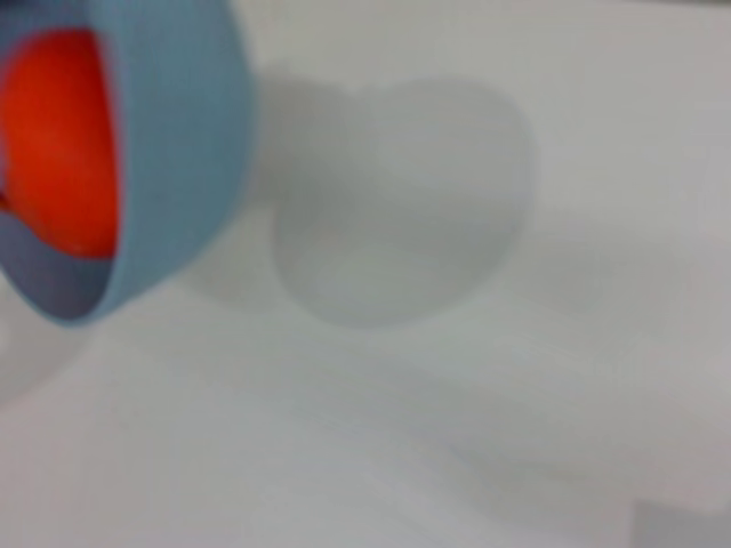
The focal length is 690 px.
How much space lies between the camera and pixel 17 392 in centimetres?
46.2

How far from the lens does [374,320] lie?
1.229ft

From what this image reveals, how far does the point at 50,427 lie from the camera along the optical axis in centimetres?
43.7

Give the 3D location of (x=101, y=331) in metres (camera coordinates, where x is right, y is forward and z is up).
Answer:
(-0.177, 0.453, -0.036)

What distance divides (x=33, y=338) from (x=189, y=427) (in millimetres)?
157

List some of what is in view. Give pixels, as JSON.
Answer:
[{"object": "raised bowl", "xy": [178, 137]}, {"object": "orange", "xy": [58, 144]}]

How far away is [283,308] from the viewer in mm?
402

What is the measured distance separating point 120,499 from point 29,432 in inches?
3.72

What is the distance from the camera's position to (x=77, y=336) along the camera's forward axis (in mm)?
460

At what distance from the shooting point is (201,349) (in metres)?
0.413

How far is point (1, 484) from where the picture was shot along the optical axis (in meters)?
0.435

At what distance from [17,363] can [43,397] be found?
0.041 meters

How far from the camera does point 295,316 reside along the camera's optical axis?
39.6 cm

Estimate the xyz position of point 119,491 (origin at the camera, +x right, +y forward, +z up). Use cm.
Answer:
(-14.4, 39.6, -12.3)

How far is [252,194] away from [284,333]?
10.5 cm
